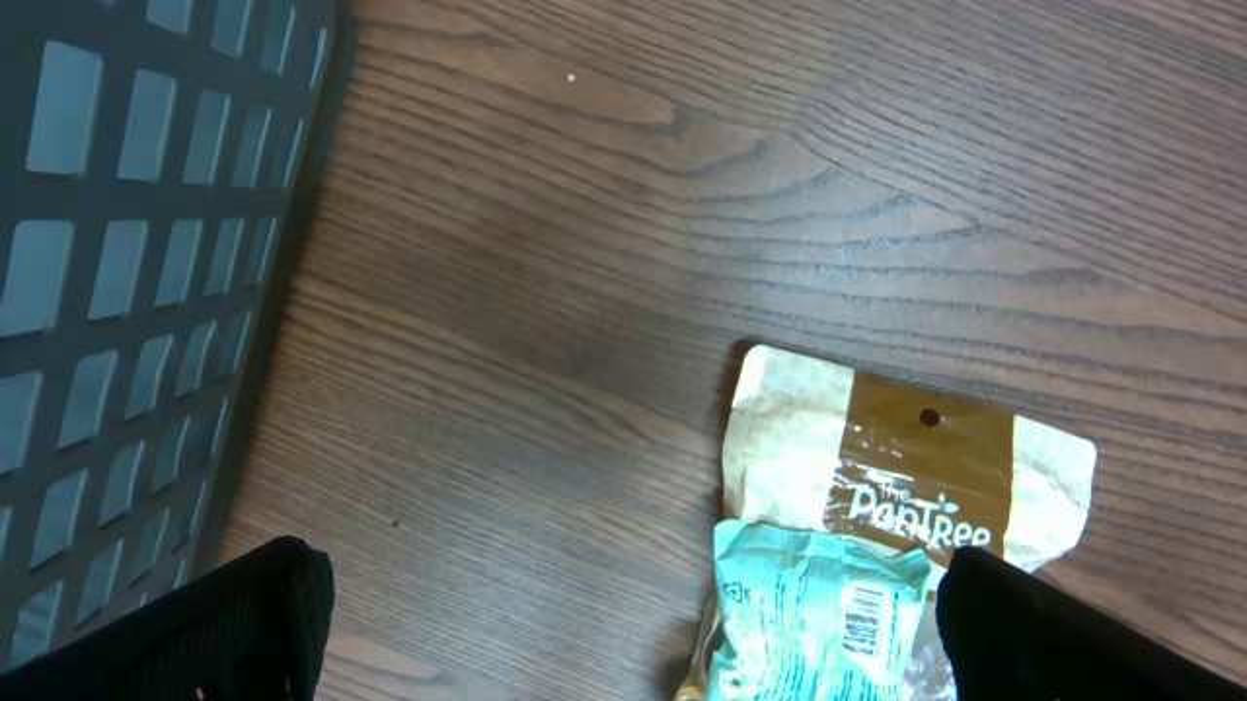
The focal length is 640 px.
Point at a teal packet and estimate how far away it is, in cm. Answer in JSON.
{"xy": [821, 596], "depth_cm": 23.6}
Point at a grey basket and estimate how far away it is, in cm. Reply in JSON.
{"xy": [166, 115], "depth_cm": 15.2}
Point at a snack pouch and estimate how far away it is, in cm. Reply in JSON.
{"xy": [877, 460], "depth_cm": 24.3}
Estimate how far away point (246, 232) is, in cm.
20.9
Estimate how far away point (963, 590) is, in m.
0.089
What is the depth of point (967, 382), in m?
0.266
